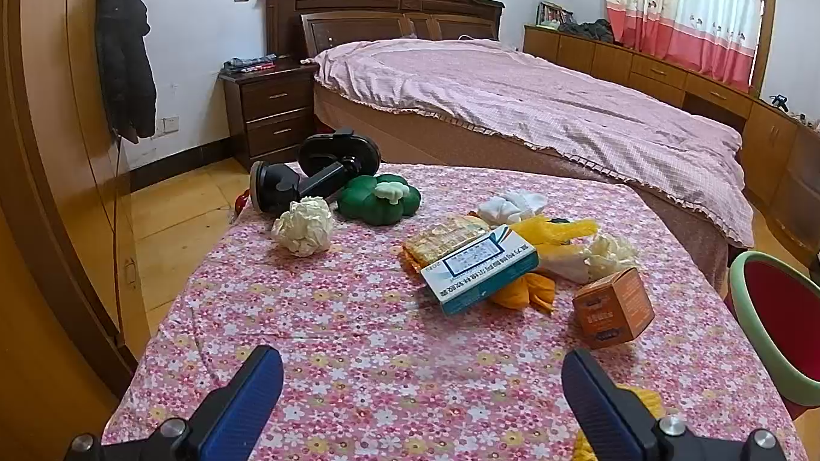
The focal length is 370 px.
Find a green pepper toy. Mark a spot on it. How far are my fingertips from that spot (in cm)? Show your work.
Where the fingertips would meet: pixel (423, 344), depth ≈ 13.1 cm
Green pepper toy: pixel (386, 198), depth ≈ 39.2 cm
Ahead = object depth - fingertip depth = 39.2 - 13.1 = 26.1 cm
Right of the fingertips ≈ -3.9 cm
Down from the fingertips ≈ -8.7 cm
Straight-line distance = √(ahead² + right² + down²) = √(26.1² + (-3.9)² + (-8.7)²) = 27.8 cm
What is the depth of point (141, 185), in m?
1.582
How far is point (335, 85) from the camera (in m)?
1.586
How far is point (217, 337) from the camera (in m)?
0.257
